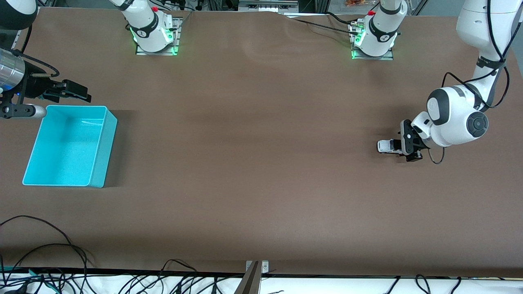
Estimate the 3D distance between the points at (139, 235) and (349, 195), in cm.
81.0
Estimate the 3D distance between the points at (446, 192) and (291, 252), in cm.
65.6
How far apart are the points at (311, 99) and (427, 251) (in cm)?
73.6
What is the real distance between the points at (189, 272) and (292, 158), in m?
0.573
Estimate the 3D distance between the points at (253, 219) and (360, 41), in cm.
93.1
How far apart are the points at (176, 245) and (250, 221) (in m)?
0.284
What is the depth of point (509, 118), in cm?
114.8
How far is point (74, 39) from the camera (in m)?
1.281
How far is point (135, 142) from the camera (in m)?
1.109
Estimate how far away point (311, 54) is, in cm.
124.1
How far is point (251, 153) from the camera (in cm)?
109.6
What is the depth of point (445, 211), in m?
1.024
